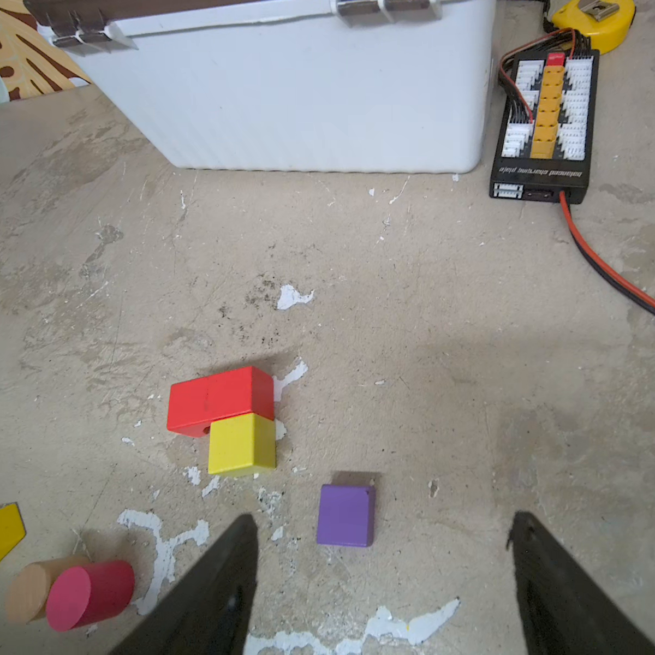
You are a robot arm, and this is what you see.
From the camera's view, would pushing the purple cube @ (x=345, y=508) on its right side make it slide toward the pink cylinder @ (x=90, y=594)?
yes
If a caption for this image read 'the pink cylinder @ (x=90, y=594) is on the right, the purple cube @ (x=345, y=508) is on the left', would the caption contain an error?
yes
